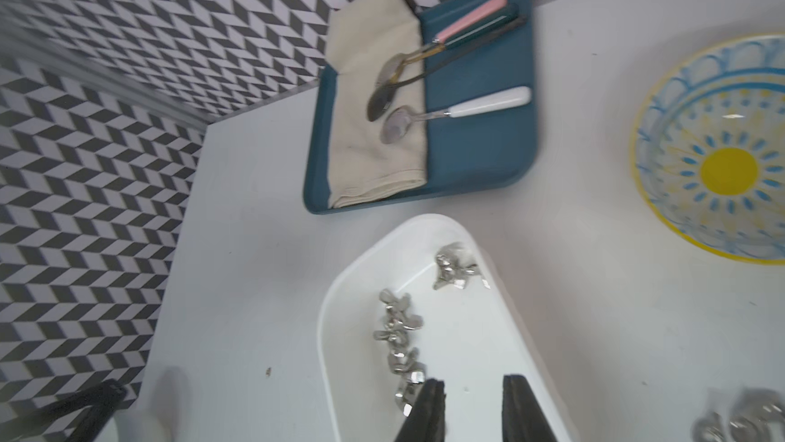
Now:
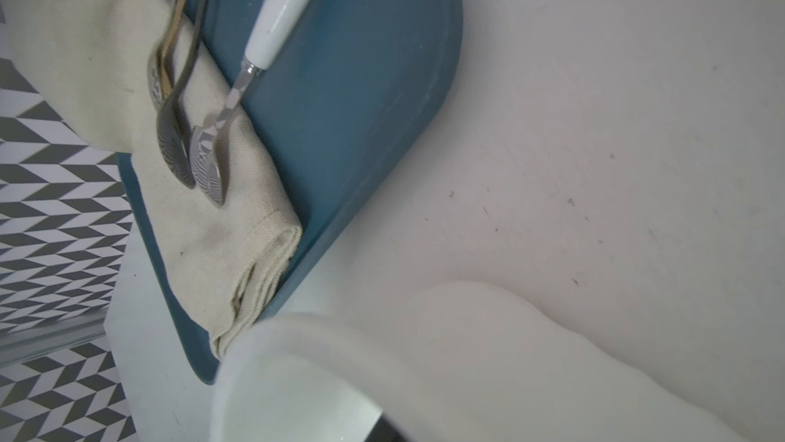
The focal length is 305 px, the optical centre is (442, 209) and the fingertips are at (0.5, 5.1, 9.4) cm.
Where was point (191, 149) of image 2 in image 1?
[389, 110]
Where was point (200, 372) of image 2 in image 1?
[307, 203]
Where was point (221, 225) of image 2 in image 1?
[380, 151]
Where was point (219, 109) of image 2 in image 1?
[416, 110]
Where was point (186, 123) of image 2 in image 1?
[392, 98]
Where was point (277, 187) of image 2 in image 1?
[424, 160]
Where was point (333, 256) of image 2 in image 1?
[431, 201]
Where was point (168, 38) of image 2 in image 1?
[409, 58]
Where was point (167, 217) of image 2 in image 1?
[347, 123]
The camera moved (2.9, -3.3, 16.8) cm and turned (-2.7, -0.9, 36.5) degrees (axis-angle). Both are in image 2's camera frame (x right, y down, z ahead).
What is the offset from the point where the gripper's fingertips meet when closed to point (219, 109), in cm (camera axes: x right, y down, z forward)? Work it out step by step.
Match in image 1: (416, 110)
Lens distortion: small
Corrected for the turn = (416, 110) rotated by (2.7, 0.9, -36.5) degrees = (361, 129)
Shift in x = 361 - 219 = 142 px
Pixels from centre = 361 - 442 = -81 px
Depth = (focal length × move right - pixels from centre × move ahead) / shift = (305 × 2.9 - (-81) × 16.8) / 142 = (884.5 - (-1360.8)) / 142 = 2245.3 / 142 = 15.8 cm
Right of the camera ≈ -11.7 cm
Down from the camera ≈ -4.9 cm
From the fingertips = (right, down, depth) - fingertips = (-11.7, -4.9, 15.8) - (0.5, 5.1, 9.4) = (-12.2, -10.0, 6.4) cm
Between the fingers? no
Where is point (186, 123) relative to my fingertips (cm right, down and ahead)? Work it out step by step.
Match in image 1: (392, 98)
Lens distortion: small
Corrected for the turn = (392, 98) rotated by (2.7, 0.9, -36.5) degrees = (335, 134)
Shift in x = 335 - 186 = 149 px
Pixels from centre = 335 - 442 = -107 px
Depth = (focal length × move right - pixels from centre × move ahead) / shift = (305 × 2.9 - (-107) × 16.8) / 149 = (884.5 - (-1797.6)) / 149 = 2682.1 / 149 = 18.0 cm
Right of the camera ≈ -15.2 cm
Down from the camera ≈ -4.8 cm
From the fingertips = (right, down, depth) - fingertips = (-15.2, -4.8, 18.0) - (0.5, 5.1, 9.4) = (-15.7, -9.9, 8.6) cm
Between the fingers? no
